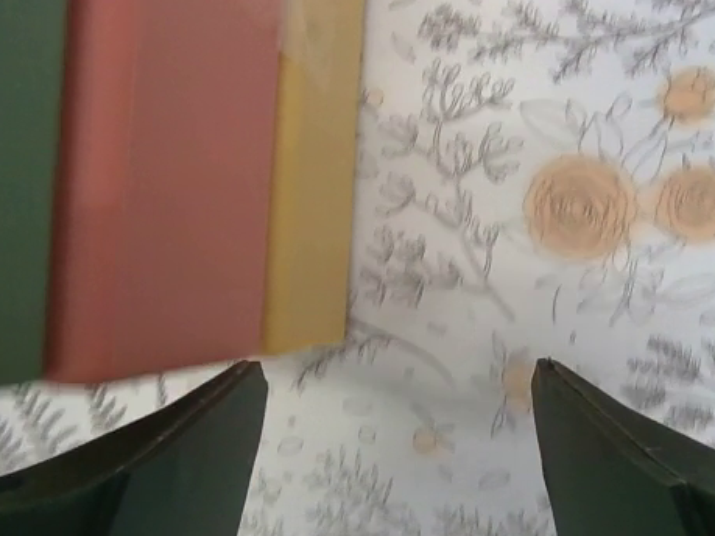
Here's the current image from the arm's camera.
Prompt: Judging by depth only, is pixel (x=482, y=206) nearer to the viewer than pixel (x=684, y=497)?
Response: no

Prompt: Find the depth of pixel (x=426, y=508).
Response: about 22.5 cm

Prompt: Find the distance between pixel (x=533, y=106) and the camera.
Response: about 22.7 cm

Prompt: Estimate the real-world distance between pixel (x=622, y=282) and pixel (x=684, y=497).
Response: about 15.7 cm

